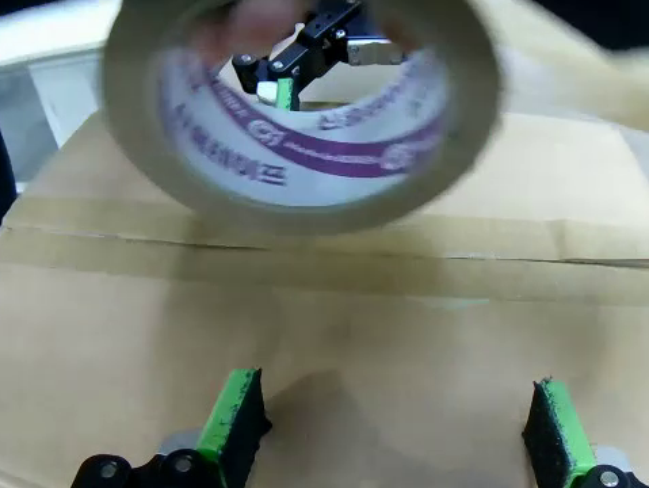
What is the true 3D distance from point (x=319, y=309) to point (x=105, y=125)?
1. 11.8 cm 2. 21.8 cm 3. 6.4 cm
2
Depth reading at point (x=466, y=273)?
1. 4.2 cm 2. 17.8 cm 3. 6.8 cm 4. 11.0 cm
2
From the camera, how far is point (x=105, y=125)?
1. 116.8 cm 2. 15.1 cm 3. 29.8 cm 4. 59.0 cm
3
